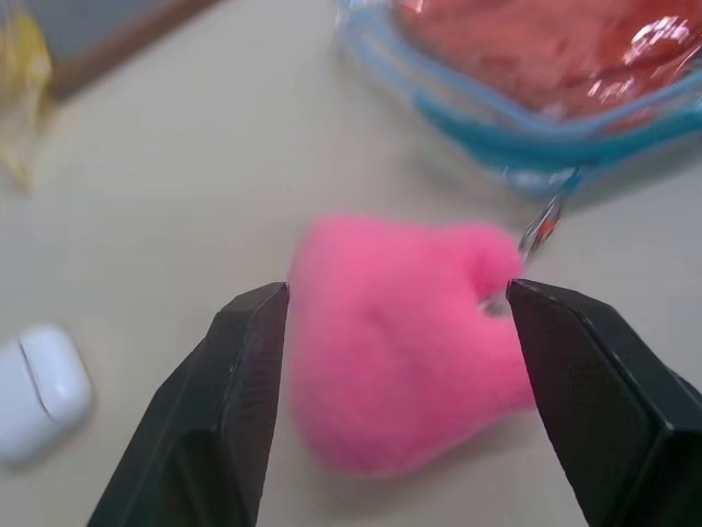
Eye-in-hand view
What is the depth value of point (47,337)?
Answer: Roughly 0.204 m
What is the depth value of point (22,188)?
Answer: Roughly 0.280 m
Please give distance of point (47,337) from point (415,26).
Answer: Roughly 0.257 m
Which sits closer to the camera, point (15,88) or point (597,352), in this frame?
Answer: Point (597,352)
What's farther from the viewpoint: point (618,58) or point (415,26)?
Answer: Point (415,26)
